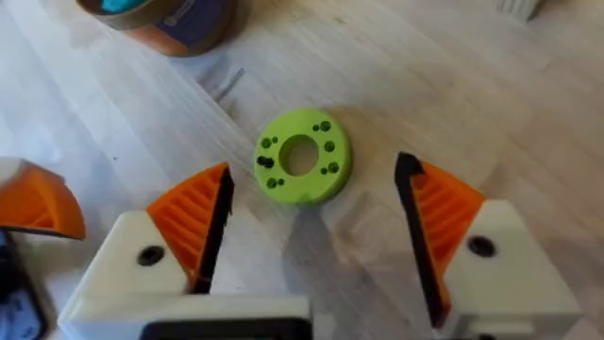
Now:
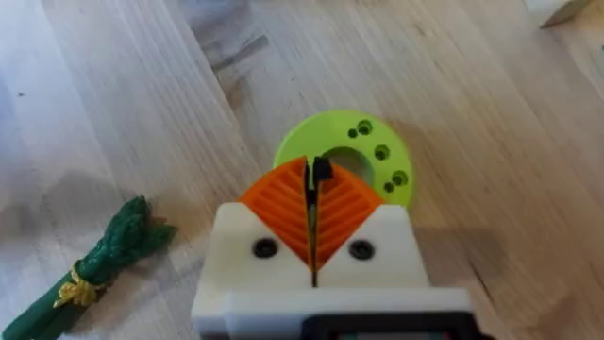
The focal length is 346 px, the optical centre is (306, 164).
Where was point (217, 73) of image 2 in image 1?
[219, 102]
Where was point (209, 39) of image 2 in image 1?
[209, 84]
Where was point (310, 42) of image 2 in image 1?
[270, 60]
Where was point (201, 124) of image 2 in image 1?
[217, 137]
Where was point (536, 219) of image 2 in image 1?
[459, 118]
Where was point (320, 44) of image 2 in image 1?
[277, 59]
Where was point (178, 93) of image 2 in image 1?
[199, 124]
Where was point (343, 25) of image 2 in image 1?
[288, 40]
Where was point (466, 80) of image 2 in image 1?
[382, 42]
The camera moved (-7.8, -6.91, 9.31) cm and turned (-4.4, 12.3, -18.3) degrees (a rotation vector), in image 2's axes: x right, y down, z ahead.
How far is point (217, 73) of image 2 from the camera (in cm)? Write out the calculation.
Match in image 1: (219, 102)
Lens distortion: small
Corrected for the turn = (219, 102) rotated by (4.4, -12.3, 18.3) degrees = (164, 29)
Disparity in x = 164 - 217 = -53 px
Pixels from centre = 164 - 306 = -142 px
Depth = (focal length * move right - pixels from centre * move ahead) / disparity = (346 * (-7.8) - (-142) * 9.31) / (-53) = (-2698.8 - (-1322.02)) / (-53) = -1376.78 / (-53) = 26.0 cm
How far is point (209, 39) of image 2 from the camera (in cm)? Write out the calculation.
Match in image 1: (209, 84)
Lens distortion: small
Corrected for the turn = (209, 84) rotated by (4.4, -12.3, 18.3) degrees = (159, 6)
Disparity in x = 159 - 209 = -50 px
Pixels from centre = 159 - 306 = -147 px
Depth = (focal length * move right - pixels from centre * move ahead) / disparity = (346 * (-7.8) - (-147) * 9.31) / (-50) = (-2698.8 - (-1368.57)) / (-50) = -1330.23 / (-50) = 26.6 cm
